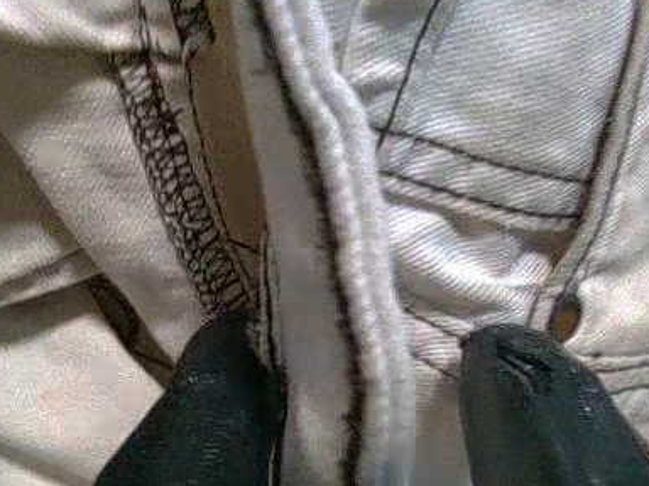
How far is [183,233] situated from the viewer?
9.5cm

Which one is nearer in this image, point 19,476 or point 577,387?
point 577,387

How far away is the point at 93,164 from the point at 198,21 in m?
0.023

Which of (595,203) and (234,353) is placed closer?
(234,353)

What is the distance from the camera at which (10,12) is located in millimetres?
77

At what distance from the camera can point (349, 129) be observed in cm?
6.6

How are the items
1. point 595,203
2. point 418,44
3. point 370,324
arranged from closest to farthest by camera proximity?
point 370,324 < point 418,44 < point 595,203

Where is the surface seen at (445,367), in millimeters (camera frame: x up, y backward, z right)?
(-20, -109, 20)

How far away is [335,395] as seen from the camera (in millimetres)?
66

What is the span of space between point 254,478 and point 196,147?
46 mm

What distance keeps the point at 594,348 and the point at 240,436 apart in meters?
0.074

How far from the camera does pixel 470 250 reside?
10.5 centimetres

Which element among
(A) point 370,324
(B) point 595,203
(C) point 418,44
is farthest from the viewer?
(B) point 595,203

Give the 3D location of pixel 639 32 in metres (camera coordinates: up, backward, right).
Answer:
(0.033, -0.110, 0.049)

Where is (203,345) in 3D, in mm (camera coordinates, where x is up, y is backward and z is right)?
(-12, -83, -15)

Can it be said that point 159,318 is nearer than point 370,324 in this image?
No

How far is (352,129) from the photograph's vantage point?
6.6 centimetres

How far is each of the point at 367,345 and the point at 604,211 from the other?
64 millimetres

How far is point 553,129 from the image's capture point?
10.4cm

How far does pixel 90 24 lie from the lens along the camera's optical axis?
0.266 feet

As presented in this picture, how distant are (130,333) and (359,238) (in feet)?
0.206

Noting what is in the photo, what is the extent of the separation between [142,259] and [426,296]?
42mm

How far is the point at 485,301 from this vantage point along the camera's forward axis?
107 mm
